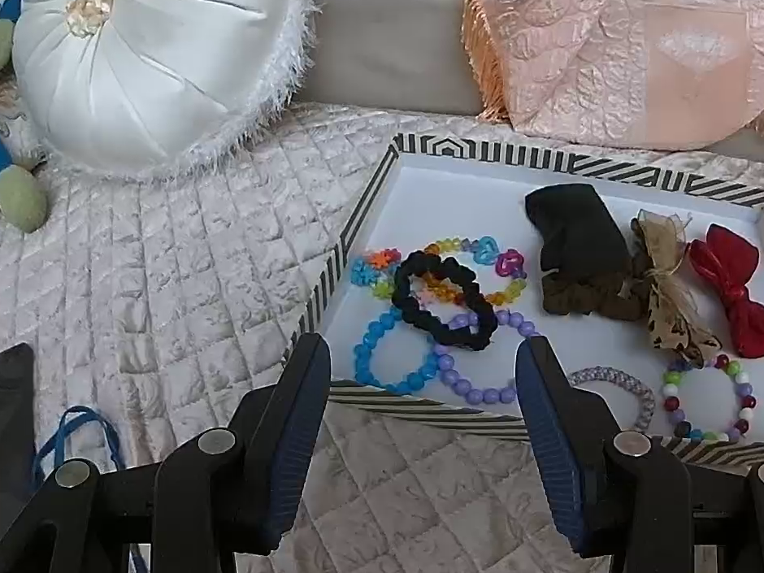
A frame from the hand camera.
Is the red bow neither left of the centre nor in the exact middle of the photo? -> Yes
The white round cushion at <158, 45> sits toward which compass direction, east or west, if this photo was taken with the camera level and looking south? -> East
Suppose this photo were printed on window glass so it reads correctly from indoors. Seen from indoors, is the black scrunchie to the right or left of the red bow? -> Left
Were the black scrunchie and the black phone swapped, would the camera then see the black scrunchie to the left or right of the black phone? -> Left
